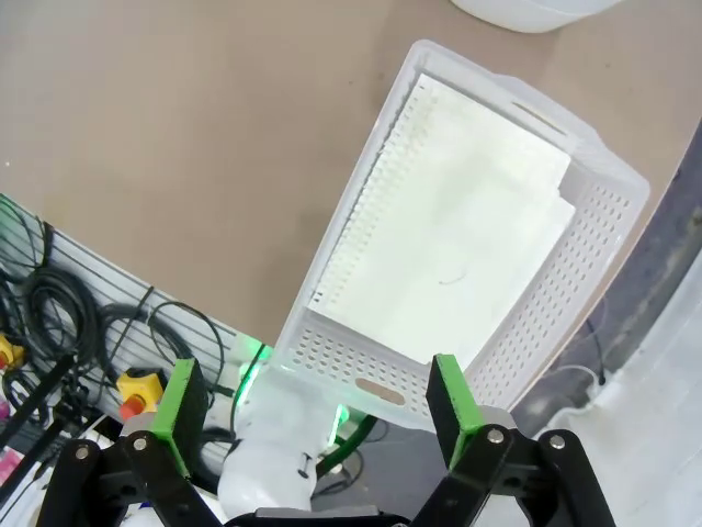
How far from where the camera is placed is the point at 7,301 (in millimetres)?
598

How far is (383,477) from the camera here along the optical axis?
4.794 feet

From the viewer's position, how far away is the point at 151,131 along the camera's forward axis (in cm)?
33.7

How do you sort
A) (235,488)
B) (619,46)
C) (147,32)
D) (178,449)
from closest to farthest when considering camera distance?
(178,449) < (619,46) < (147,32) < (235,488)

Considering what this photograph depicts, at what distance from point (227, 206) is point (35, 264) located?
20.58 inches

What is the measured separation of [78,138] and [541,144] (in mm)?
466

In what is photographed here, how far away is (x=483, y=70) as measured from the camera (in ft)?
0.773

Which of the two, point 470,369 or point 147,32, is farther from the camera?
point 470,369

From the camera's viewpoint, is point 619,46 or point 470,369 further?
point 470,369

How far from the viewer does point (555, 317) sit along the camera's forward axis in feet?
1.006

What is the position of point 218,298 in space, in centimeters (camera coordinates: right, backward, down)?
(-13.9, -40.0, 2.6)

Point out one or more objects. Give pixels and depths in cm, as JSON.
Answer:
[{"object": "white perforated plastic basket", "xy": [357, 235], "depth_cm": 35.6}]

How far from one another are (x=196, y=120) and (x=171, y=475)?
1.087ft

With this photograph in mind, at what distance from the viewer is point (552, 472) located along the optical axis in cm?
8.1

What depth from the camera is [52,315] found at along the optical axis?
0.614 meters

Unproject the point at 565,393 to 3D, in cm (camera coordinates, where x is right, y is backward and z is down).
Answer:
(85.4, -138.7, 48.2)

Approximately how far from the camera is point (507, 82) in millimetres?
235

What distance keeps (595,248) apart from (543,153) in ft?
0.310
